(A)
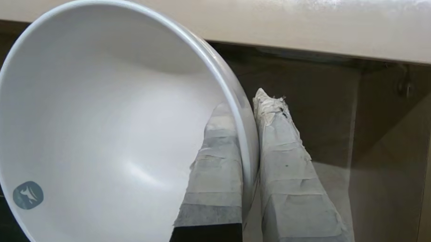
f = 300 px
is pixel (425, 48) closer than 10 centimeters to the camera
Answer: no
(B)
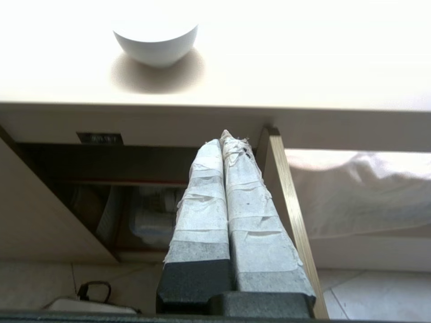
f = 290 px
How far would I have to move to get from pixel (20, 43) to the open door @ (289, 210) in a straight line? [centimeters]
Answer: 41.5
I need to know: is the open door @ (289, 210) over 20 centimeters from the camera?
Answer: yes
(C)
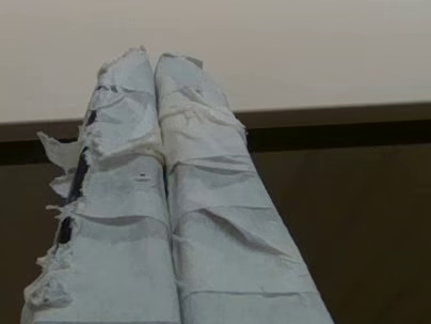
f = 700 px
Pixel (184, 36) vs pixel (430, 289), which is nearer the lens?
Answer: pixel (184, 36)
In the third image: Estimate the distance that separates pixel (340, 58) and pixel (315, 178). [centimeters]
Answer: 7.0
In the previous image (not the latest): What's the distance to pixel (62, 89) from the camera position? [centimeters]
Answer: 33.6
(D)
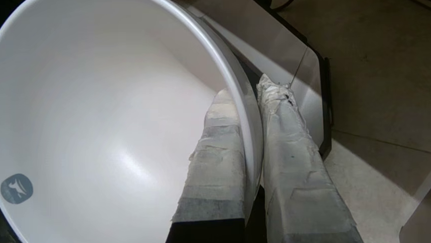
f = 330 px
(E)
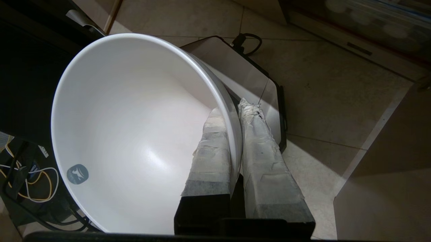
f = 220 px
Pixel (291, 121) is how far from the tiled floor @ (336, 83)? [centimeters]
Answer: 18.4
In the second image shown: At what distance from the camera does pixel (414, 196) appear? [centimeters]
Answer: 70.5
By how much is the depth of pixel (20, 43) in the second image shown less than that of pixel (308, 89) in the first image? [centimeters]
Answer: 71.8
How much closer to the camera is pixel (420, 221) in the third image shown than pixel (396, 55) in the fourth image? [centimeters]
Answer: 23.0
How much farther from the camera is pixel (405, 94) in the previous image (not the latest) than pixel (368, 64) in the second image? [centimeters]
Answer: 30.1
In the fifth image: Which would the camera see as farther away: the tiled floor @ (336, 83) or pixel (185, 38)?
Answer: pixel (185, 38)
